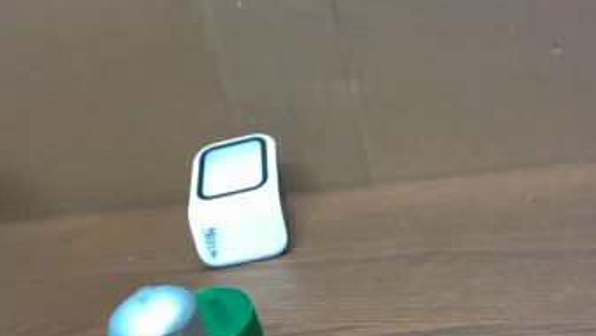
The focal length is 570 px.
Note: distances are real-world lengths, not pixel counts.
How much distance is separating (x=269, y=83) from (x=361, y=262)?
0.241m

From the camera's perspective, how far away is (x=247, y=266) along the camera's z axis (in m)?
0.536

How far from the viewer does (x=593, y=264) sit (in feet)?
1.366

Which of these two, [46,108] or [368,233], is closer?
[368,233]

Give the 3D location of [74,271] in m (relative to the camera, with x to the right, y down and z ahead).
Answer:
(-0.251, 0.116, 0.617)

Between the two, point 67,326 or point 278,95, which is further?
point 278,95

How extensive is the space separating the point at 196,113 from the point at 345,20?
0.210 meters

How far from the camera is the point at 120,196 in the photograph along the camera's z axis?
0.772 metres

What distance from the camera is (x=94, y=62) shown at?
69.6 centimetres

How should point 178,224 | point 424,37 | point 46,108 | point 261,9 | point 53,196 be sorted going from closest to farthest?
1. point 424,37
2. point 261,9
3. point 178,224
4. point 46,108
5. point 53,196

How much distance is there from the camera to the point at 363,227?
555 millimetres

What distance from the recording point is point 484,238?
483mm

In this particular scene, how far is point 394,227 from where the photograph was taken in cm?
54.0

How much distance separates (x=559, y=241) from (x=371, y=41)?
0.260m

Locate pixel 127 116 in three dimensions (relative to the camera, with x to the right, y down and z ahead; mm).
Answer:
(-215, -63, 715)

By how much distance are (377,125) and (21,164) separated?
0.523 metres

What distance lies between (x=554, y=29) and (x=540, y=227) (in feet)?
0.592

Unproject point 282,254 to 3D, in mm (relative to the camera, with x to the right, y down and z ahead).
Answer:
(-16, 83, 542)

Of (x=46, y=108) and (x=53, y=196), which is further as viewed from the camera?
(x=53, y=196)

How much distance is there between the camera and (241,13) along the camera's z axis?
61.3 centimetres

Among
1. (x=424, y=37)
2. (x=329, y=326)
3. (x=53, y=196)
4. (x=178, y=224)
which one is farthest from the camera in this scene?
(x=53, y=196)

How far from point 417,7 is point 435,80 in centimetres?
7.1

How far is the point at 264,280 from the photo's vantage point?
0.503 meters
